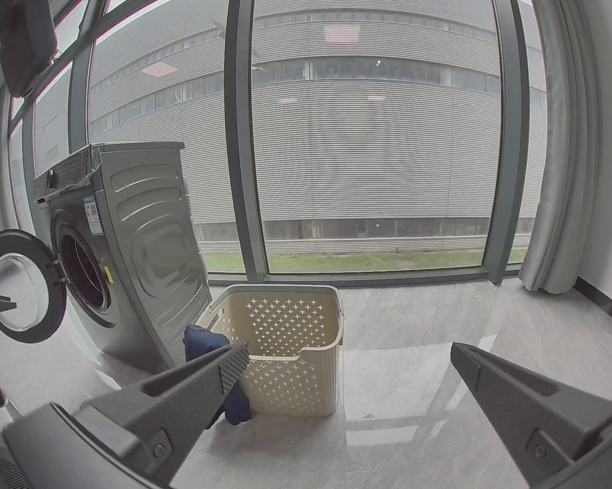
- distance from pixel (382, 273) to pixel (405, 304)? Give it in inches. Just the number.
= 10.5
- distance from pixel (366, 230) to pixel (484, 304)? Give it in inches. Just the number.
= 31.3
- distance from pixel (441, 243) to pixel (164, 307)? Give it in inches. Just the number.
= 55.9
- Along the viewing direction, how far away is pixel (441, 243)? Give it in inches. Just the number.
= 45.5
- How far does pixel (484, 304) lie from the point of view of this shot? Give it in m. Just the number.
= 0.897
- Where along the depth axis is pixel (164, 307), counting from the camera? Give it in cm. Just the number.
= 69.5
